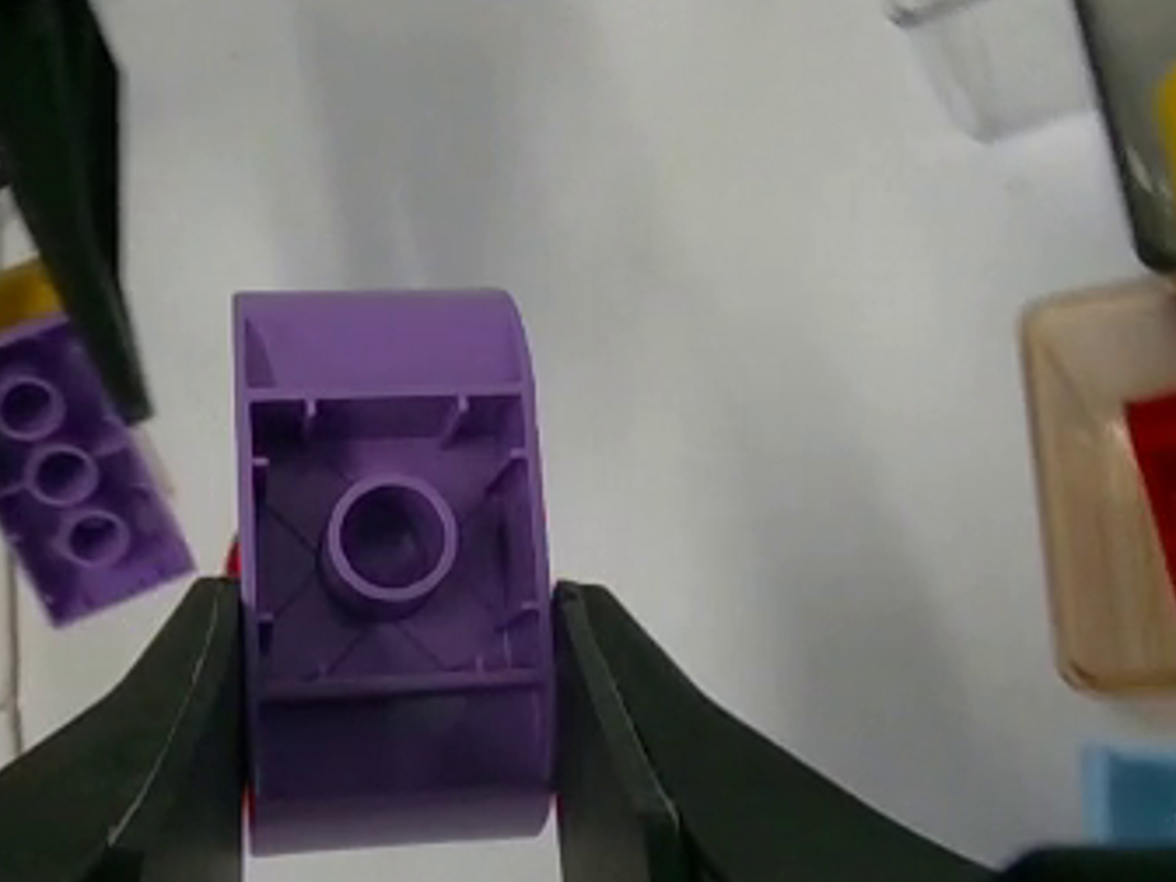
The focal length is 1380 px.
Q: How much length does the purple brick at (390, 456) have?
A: Approximately 54 mm.
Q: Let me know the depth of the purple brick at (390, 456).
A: Approximately 140 mm.
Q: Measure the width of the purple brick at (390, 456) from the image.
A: Approximately 30 mm.
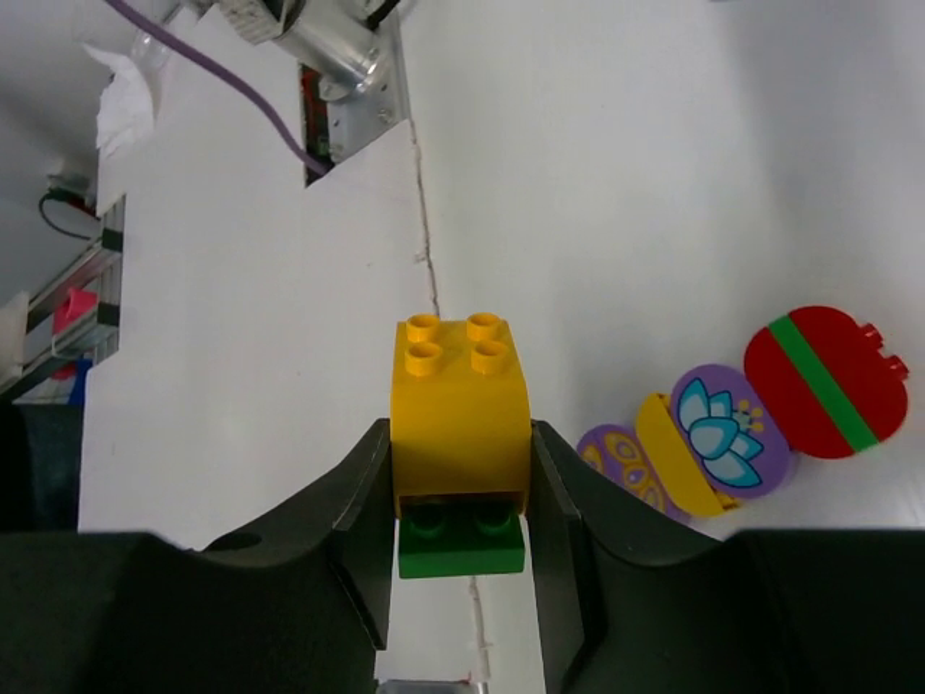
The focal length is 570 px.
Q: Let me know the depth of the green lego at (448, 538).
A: Approximately 136 mm.
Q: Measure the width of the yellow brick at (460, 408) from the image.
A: Approximately 31 mm.
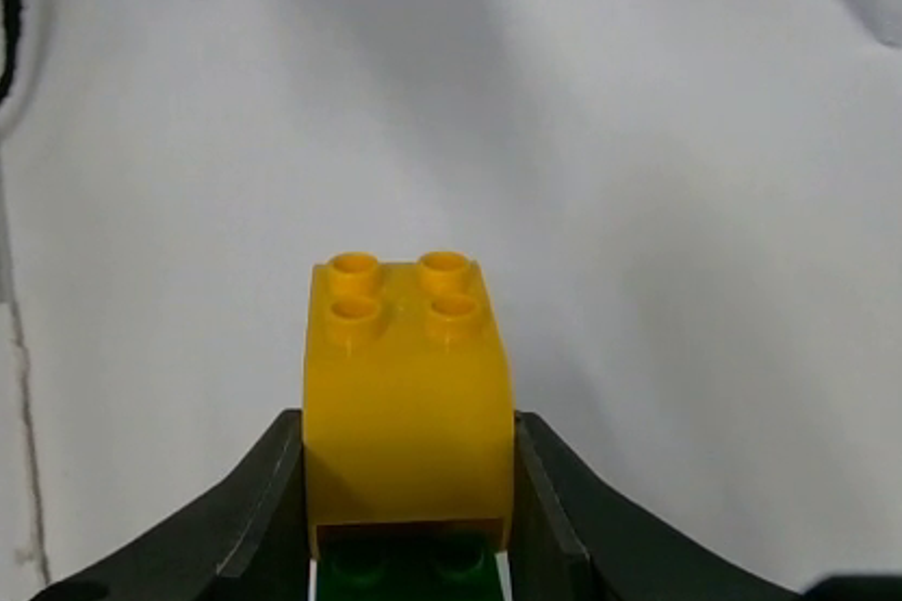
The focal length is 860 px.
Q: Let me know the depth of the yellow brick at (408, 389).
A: Approximately 130 mm.
